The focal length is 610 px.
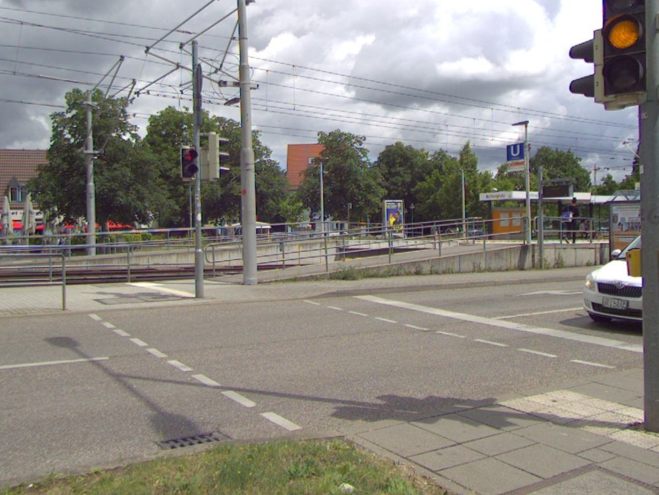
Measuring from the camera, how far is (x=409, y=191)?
80.1 metres

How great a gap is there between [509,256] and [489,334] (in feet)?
41.4

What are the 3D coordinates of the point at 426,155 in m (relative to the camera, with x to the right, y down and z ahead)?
(12.17, -11.29, 79.23)

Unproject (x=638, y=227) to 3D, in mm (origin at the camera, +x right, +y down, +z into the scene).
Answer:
(2216, -142, 4635)

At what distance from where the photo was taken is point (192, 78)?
11.4 meters

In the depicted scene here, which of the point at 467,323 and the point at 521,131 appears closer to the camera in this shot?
the point at 467,323

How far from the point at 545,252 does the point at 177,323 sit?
1640cm

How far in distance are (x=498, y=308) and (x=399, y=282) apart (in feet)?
10.2

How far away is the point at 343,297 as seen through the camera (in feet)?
39.3

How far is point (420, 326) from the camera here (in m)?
8.94

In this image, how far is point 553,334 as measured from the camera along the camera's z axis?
860 cm

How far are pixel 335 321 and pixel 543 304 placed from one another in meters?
4.51

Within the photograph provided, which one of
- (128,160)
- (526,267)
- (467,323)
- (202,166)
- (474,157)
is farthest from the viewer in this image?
(474,157)

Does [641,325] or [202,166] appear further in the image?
[202,166]

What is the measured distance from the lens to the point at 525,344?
25.9ft

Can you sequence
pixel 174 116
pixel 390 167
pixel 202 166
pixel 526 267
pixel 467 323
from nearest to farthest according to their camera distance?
pixel 467 323 < pixel 202 166 < pixel 526 267 < pixel 174 116 < pixel 390 167

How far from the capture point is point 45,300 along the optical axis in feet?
33.6

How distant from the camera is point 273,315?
9.46m

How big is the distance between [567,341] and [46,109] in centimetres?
2972

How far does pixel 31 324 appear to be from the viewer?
8007mm

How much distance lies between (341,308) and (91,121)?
2442 cm

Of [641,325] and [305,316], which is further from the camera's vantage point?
[305,316]

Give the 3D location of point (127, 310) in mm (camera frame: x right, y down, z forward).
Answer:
(-3208, 972, 9465)
